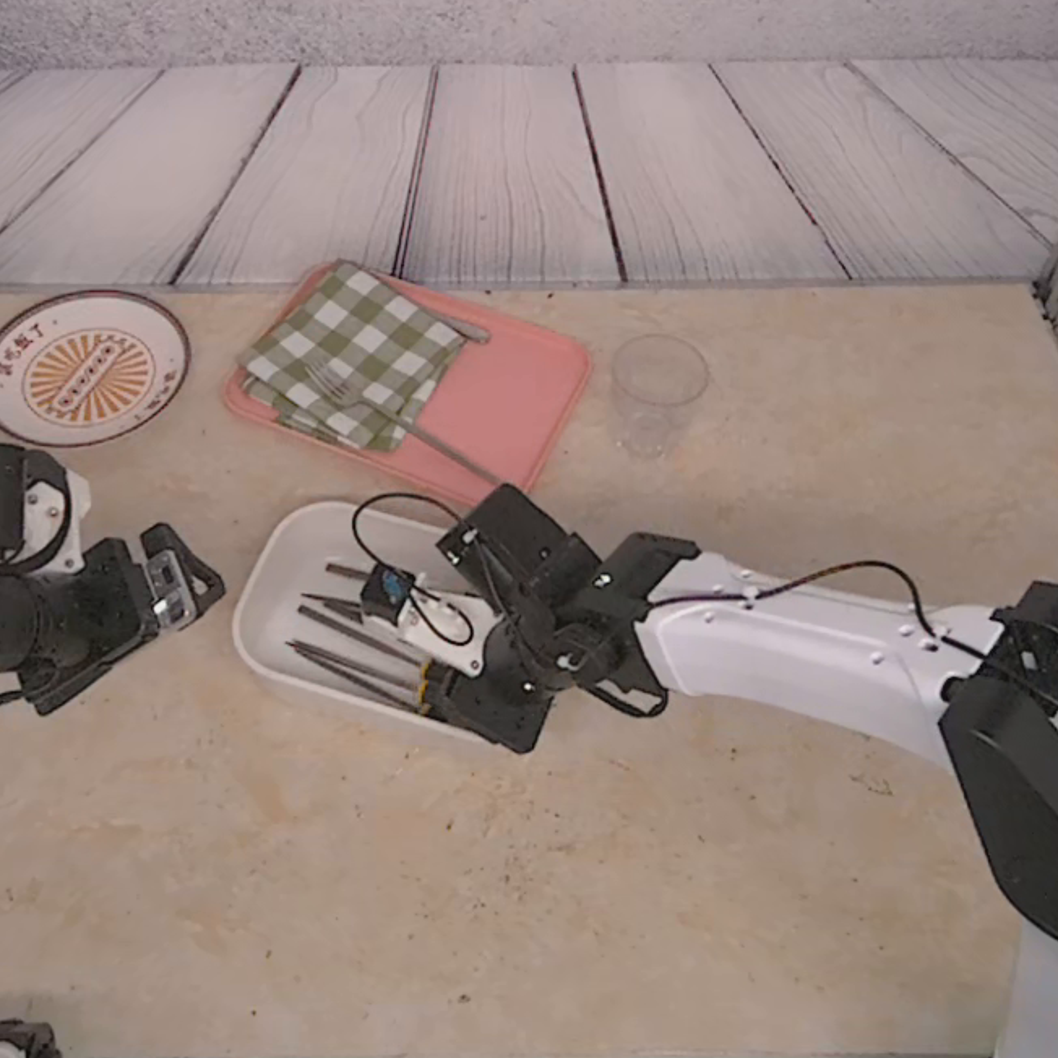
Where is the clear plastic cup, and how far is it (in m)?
(653, 377), 1.118 m
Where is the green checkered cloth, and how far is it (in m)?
(354, 357), 1.157 m
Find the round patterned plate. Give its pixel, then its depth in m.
(65, 367), 1.174 m
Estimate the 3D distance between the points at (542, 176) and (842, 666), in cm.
70.3
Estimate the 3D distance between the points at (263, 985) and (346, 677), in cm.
22.6
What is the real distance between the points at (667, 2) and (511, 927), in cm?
73.7
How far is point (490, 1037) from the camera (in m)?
0.800
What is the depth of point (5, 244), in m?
1.238
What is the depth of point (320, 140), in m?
1.135
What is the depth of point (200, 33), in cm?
105.6
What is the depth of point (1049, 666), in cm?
53.7
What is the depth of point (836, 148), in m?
1.153
